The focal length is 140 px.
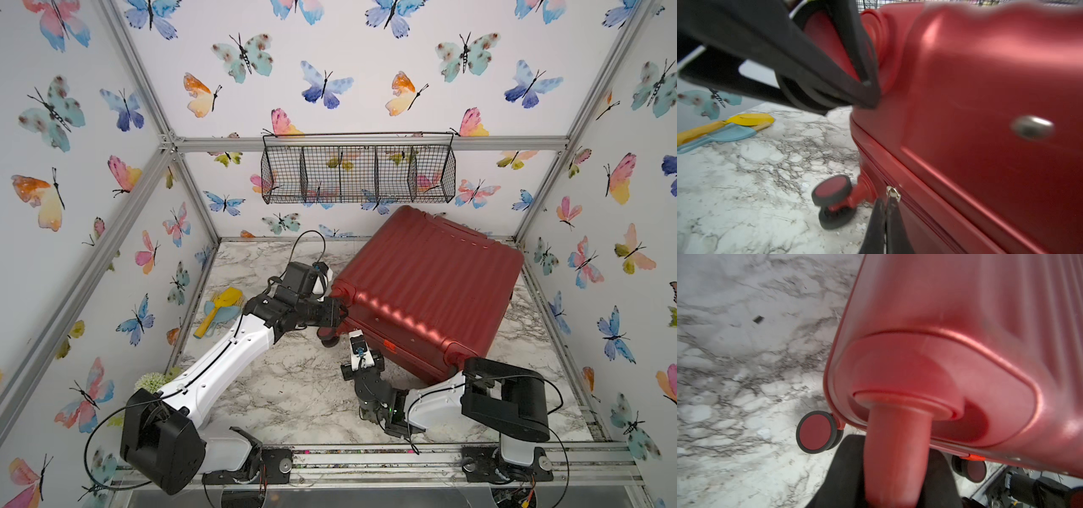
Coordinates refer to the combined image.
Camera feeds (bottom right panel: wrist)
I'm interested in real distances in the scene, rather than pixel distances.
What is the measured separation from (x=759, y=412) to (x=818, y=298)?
22.0 centimetres

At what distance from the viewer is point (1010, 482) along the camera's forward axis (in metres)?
0.395

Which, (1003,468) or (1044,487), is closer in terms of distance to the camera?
(1044,487)

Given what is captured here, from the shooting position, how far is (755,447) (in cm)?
21.2

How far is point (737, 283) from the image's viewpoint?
23.4 centimetres

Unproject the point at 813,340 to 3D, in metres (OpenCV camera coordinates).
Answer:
(-0.129, -0.075, 0.268)

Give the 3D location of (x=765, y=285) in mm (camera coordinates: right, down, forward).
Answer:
(-205, -161, 250)

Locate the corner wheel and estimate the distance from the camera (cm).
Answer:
(814,432), 19.4 cm

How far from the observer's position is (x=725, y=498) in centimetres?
19.2

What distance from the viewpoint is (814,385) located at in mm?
257

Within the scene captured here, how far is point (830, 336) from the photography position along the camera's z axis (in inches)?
11.11

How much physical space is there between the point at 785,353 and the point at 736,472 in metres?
0.176

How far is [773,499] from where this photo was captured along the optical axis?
211mm

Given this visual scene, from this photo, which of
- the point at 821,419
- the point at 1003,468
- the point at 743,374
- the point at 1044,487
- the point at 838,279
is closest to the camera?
the point at 821,419

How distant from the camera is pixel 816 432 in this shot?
0.194 meters

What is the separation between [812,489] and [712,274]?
355mm

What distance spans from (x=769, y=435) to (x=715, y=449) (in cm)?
6.0

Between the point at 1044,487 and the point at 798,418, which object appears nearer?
the point at 798,418
